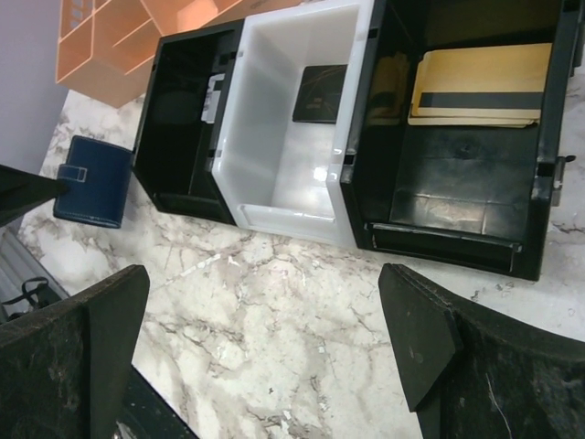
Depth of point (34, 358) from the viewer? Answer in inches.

approximately 3.1in

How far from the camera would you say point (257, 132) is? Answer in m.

approximately 0.359m

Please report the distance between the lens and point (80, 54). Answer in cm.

approximately 52.8cm

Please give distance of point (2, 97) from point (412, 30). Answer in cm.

approximately 66.5cm

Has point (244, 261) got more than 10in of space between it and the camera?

yes

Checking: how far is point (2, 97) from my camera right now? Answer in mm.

approximately 636mm

